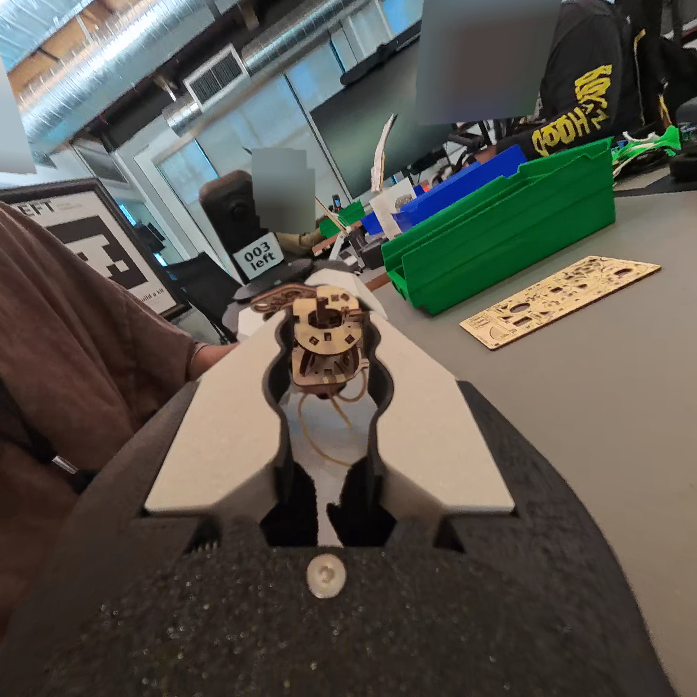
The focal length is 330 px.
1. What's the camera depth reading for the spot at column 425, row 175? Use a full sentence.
The spot at column 425, row 175 is at a depth of 376.8 cm.
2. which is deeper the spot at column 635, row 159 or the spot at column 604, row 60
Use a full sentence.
Of the spot at column 635, row 159 and the spot at column 604, row 60, the one with the larger depth is the spot at column 604, row 60.
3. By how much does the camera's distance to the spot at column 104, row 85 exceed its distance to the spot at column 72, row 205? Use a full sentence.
With the spot at column 72, row 205 set to zero depth, the spot at column 104, row 85 sits at 211.1 cm.
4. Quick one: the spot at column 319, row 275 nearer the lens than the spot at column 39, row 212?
Yes
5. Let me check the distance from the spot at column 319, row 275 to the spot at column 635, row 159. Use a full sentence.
In the real scene, the spot at column 319, row 275 and the spot at column 635, row 159 are separated by 62.1 cm, point to point.
